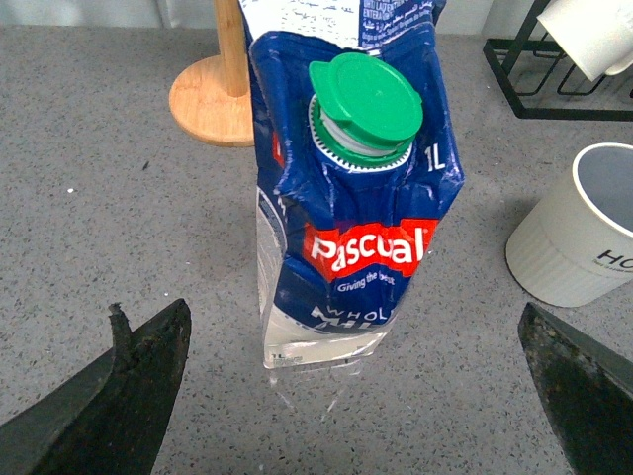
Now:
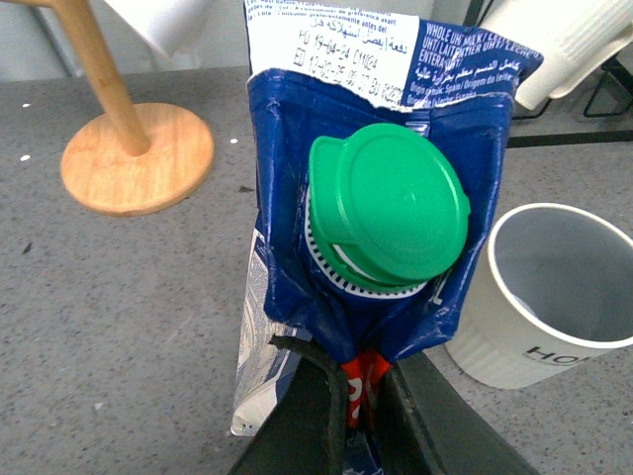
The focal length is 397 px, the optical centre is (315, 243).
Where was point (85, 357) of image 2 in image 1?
[206, 254]
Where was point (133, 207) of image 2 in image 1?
[237, 138]
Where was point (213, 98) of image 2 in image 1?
hidden
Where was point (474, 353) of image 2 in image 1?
[542, 269]
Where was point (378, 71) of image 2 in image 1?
moved
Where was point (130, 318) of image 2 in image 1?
[240, 227]
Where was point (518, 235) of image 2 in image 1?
[588, 172]
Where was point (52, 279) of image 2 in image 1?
[170, 192]
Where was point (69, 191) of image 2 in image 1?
[178, 122]
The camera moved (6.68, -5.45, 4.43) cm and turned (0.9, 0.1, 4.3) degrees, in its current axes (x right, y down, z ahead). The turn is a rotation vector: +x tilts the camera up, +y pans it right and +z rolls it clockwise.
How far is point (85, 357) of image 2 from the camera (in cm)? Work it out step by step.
Match in image 1: (206, 254)
Lens distortion: small
Without the rotation = (206, 254) rotated by (-0.9, -0.1, -4.3) degrees = (207, 268)
Disparity in x = 207 - 85 = 122 px
Pixels from centre = 207 - 315 = -108 px
Depth = (focal length * move right - pixels from centre * move ahead) / disparity = (397 * 6.68 - (-108) * 4.43) / 122 = (2651.96 - (-478.44)) / 122 = 3130.4 / 122 = 25.7 cm
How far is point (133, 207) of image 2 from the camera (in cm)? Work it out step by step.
Match in image 1: (237, 138)
Lens distortion: small
Without the rotation = (237, 138) rotated by (-0.9, -0.1, -4.3) degrees = (229, 151)
Disparity in x = 229 - 133 = 96 px
Pixels from centre = 229 - 315 = -86 px
Depth = (focal length * move right - pixels from centre * move ahead) / disparity = (397 * 6.68 - (-86) * 4.43) / 96 = (2651.96 - (-380.98)) / 96 = 3032.94 / 96 = 31.6 cm
